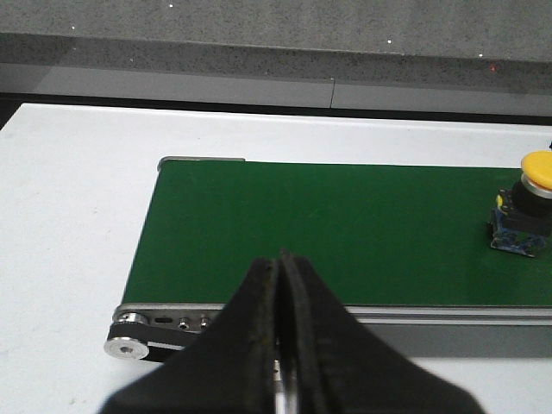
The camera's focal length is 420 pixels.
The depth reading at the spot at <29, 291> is 35.9 centimetres.
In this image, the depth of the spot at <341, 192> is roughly 37.0 centimetres.
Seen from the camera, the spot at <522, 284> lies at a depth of 30.6 centimetres.
